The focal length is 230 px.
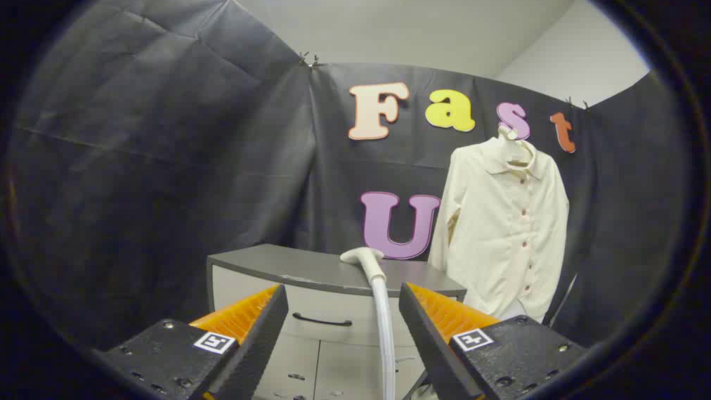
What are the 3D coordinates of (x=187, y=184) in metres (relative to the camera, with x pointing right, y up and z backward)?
(-0.428, 0.040, -0.476)

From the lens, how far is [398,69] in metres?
0.96

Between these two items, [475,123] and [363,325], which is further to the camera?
[475,123]

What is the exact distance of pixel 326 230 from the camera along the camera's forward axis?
0.91m

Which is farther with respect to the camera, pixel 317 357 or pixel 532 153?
pixel 532 153

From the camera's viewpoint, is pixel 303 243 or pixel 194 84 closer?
pixel 194 84

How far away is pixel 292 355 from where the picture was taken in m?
0.36

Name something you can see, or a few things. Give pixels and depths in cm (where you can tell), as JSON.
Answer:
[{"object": "grey cabinet", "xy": [315, 268], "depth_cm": 45.9}, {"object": "cream button-up shirt", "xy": [504, 230], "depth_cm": 48.3}, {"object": "floor", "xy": [408, 387]}, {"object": "dark handle", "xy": [321, 321], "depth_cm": 35.4}]

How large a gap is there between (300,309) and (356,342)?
0.426ft

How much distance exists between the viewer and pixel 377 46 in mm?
1588

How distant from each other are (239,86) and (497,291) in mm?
966

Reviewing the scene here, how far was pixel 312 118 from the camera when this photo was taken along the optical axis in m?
0.91

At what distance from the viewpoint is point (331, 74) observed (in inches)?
38.14

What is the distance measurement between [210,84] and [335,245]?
787 mm

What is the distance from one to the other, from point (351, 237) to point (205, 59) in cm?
88.1

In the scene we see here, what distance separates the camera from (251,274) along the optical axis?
1.240 feet

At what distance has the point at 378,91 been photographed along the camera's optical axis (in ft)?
3.07

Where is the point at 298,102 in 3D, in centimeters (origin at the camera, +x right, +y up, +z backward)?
(-23.7, 46.2, -86.0)
